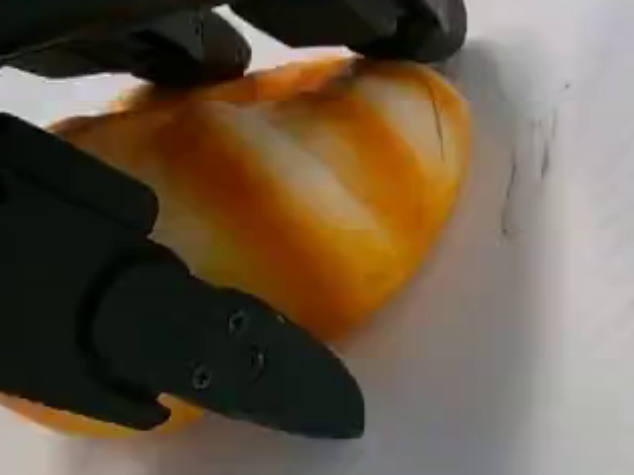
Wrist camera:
From the camera, how far is the bread at (280,188)? (in cm)
Answer:
approx. 12cm
From the camera, how far is pixel (37,317)? (in cm)
Answer:
approx. 9cm
From the camera, how far is pixel (242,172)? (in cm)
Answer:
approx. 12cm
From the camera, how far is pixel (532,224)? (in cm)
Answer:
approx. 14cm
From the camera, how far is pixel (582,81)? (in cm)
Answer:
approx. 15cm
From the camera, how far is pixel (216,194)? (in cm)
Answer:
approx. 12cm
how far apart the bread at (280,188) and pixel (216,194)
(in cm)
Answer:
approx. 1cm
Distance between pixel (242,172) and pixel (469,13) please
(in cm)
Answer:
approx. 9cm
